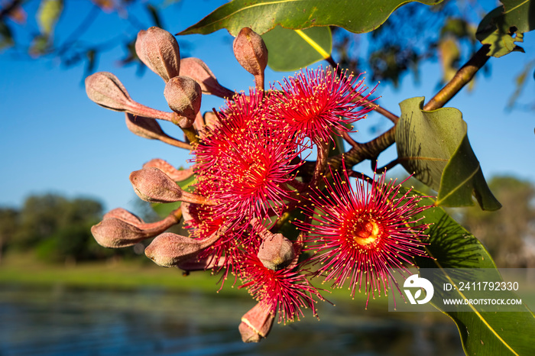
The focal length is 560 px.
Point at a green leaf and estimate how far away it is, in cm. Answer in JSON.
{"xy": [441, 155], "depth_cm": 17.8}
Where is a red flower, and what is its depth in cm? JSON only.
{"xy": [364, 233], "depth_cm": 19.4}
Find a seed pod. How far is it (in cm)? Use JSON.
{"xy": [128, 228], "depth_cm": 19.7}
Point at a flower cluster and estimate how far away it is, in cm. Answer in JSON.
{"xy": [260, 183], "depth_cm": 18.7}
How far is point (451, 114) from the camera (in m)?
0.167
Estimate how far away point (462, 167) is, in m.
0.150
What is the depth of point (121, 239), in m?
0.196
